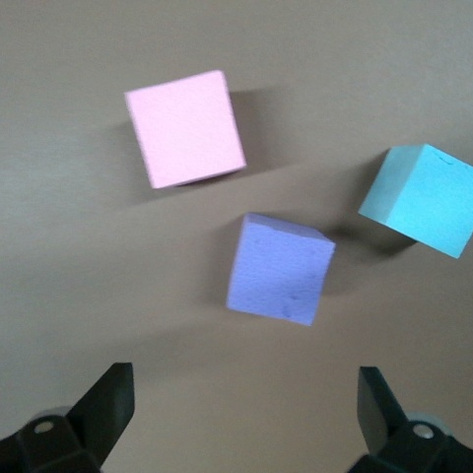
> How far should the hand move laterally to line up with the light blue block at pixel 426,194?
11.3 centimetres to the right
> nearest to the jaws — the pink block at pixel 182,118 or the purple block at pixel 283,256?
The purple block
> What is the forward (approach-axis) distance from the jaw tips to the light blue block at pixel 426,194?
About 9.5 centimetres
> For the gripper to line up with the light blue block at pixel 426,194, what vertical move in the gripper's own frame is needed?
8.5 centimetres up
